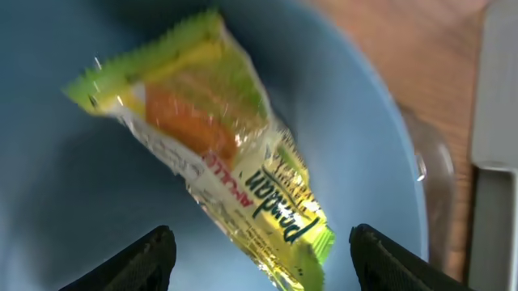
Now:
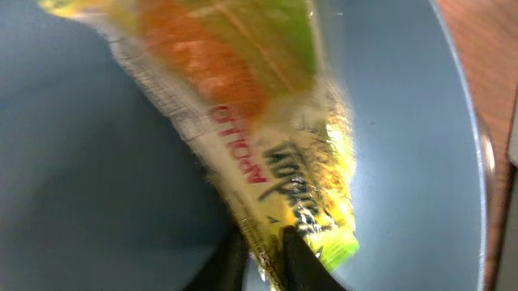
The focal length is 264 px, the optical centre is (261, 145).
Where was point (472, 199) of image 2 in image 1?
[414, 202]
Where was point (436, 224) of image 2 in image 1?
[391, 222]
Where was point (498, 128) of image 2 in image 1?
[459, 134]
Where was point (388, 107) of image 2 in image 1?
[350, 135]
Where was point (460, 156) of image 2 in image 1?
[404, 170]
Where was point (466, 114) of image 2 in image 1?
[405, 139]
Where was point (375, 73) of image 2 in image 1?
[337, 111]
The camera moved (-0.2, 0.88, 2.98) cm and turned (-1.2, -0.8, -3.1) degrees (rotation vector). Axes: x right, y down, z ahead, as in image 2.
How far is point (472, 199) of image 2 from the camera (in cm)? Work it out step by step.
Same point in image 1: (414, 202)
Lens distortion: small
With the camera's turn undone = (414, 202) rotated by (1.2, 0.8, 3.1) degrees = (415, 205)
Disparity in x = 415 − 472 = -57 px
Pixels from centre = 415 − 261 = 154 px
Depth = (focal length × move right − pixels from centre × move ahead) / disparity = (264 × (-0.2) − 154 × 2.98) / (-57) = (-52.8 − 458.92) / (-57) = -511.72 / (-57) = 9.0 cm
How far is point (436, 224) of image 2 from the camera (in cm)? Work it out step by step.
Same point in image 1: (391, 222)
Lens distortion: small
With the camera's turn undone = (391, 222) rotated by (1.2, 0.8, 3.1) degrees = (391, 224)
Disparity in x = 391 − 436 = -45 px
Pixels from centre = 391 − 261 = 130 px
Depth = (focal length × move right − pixels from centre × move ahead) / disparity = (264 × (-0.2) − 130 × 2.98) / (-45) = (-52.8 − 387.4) / (-45) = -440.2 / (-45) = 9.8 cm
